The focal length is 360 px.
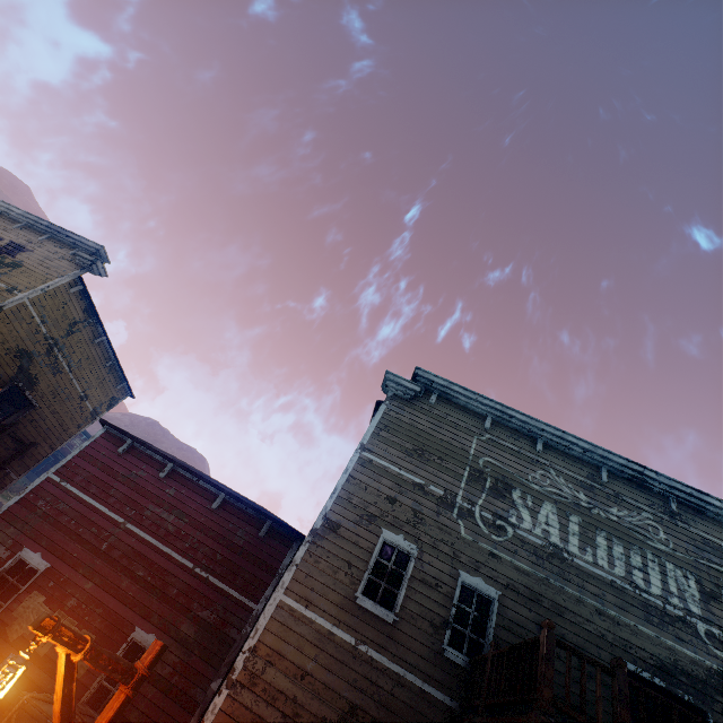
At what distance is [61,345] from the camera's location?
16047mm

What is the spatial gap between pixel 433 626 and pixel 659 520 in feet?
24.9

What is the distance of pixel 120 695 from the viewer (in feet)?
13.8

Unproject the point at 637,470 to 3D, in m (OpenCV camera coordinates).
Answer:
(8.51, 3.36, 11.13)

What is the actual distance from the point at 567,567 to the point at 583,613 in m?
0.97

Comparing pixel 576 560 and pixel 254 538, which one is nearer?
pixel 576 560

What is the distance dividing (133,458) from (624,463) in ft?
52.0

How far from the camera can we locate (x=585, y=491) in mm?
10648

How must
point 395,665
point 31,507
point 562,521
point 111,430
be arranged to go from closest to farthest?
1. point 395,665
2. point 562,521
3. point 31,507
4. point 111,430

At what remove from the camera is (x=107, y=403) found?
19750mm

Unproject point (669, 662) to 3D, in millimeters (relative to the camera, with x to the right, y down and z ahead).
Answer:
(6729, 6581, 7902)

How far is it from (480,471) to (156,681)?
9.60m

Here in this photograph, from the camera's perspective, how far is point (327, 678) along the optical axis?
6.84 metres

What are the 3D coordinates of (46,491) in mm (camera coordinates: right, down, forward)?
(-9601, 3982, 11031)

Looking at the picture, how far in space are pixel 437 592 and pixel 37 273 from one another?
61.7 feet

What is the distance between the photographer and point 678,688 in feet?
24.9

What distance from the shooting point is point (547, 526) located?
9688 mm

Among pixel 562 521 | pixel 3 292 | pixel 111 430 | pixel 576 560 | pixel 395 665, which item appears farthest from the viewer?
pixel 3 292

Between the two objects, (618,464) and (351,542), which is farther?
(618,464)

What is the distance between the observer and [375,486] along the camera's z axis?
971cm

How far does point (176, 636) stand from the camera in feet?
30.0

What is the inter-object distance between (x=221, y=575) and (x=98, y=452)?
19.8 ft

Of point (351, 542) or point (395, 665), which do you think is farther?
point (351, 542)
